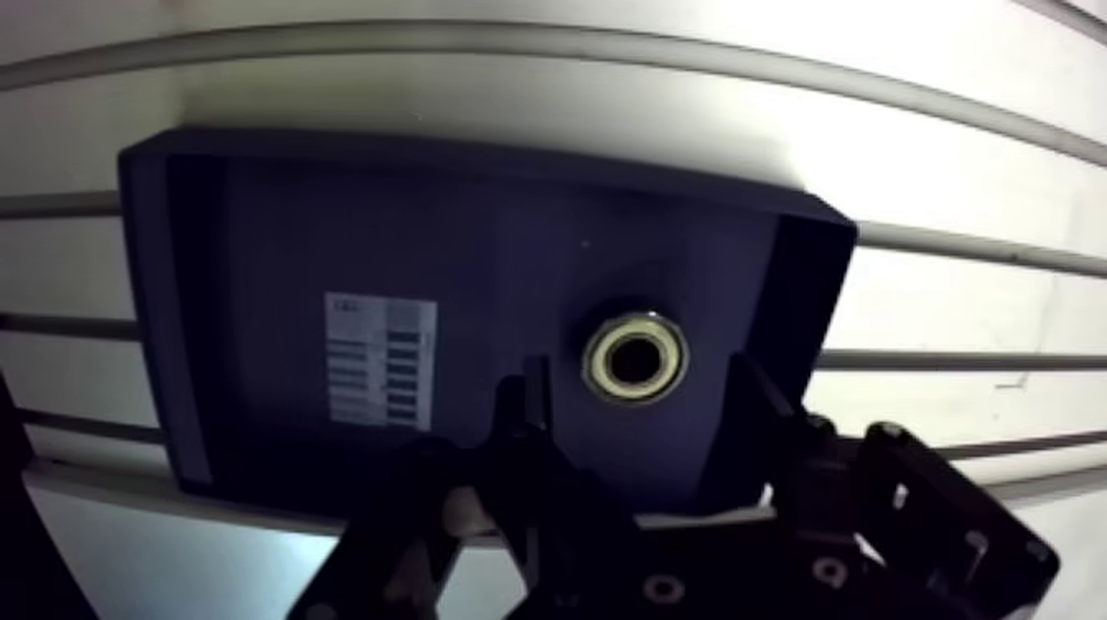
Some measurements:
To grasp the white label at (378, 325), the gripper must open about 1.4 inches.
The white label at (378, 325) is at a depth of 7.8 inches.
